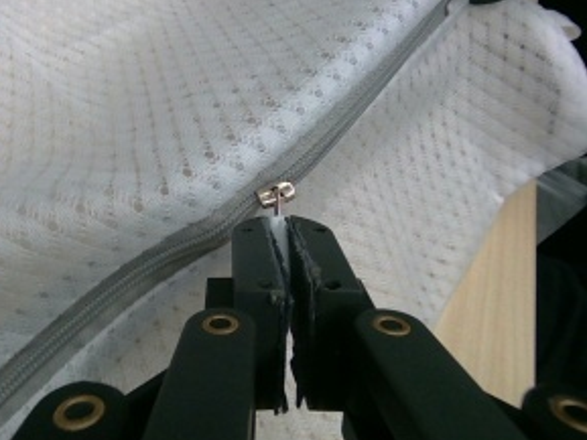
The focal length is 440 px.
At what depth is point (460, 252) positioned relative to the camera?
18.0 cm

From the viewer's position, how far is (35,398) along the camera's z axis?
8.5 cm

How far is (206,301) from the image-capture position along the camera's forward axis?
0.08m

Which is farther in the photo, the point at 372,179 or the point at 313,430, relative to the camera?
the point at 372,179

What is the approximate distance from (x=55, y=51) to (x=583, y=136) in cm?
21.3

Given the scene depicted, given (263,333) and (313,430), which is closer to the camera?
(263,333)

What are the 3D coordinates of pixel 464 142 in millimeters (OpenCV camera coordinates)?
(75, -34, 208)

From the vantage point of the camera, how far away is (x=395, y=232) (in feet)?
0.56

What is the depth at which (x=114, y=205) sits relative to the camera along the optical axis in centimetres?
8.4

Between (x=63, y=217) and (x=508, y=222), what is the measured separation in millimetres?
179

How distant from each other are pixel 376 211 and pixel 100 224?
11.3 cm

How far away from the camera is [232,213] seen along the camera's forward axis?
0.10m

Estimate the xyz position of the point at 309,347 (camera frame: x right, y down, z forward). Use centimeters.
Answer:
(0.3, 2.2, 7.5)

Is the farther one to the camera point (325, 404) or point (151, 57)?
point (151, 57)

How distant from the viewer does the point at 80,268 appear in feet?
0.28

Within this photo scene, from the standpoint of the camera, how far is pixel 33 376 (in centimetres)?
8.5

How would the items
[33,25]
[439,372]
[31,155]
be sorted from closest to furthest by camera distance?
[439,372] → [31,155] → [33,25]

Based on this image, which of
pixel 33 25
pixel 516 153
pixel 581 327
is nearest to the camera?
pixel 33 25

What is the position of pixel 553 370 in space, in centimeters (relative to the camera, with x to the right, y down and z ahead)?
(15.4, 9.0, 28.1)

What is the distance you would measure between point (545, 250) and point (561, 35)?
12.25 inches

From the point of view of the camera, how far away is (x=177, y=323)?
0.10 m

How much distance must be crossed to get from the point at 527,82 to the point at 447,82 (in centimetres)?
3.1

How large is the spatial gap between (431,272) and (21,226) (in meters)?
0.14
